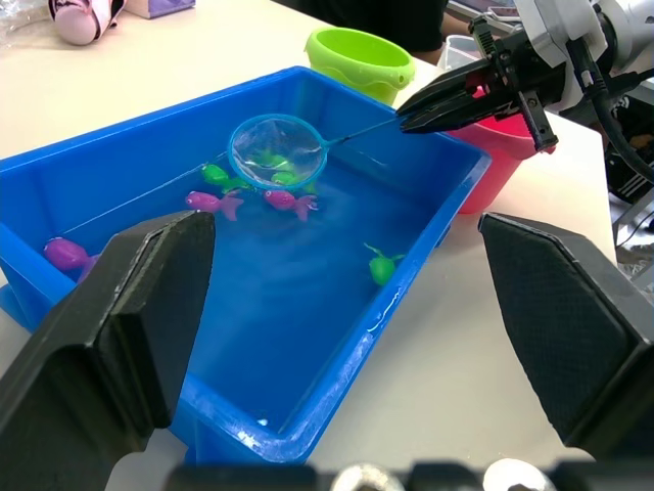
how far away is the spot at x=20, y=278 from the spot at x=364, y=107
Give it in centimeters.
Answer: around 27.4 cm
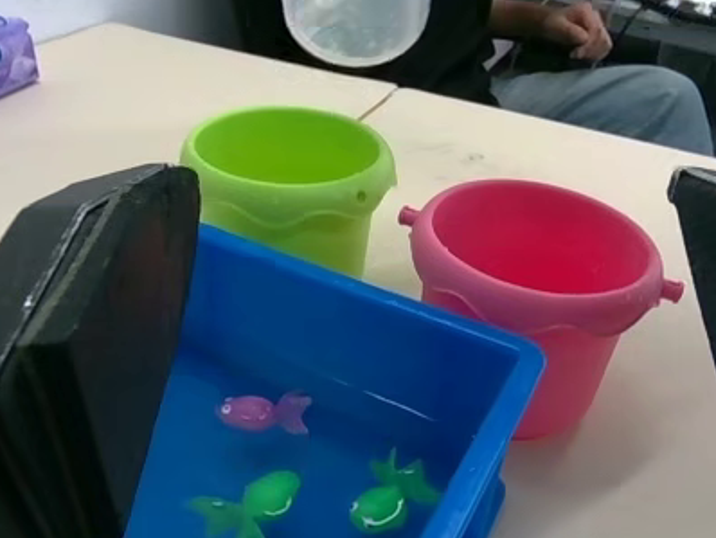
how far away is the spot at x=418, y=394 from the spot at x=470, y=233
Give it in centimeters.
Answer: around 9.6 cm
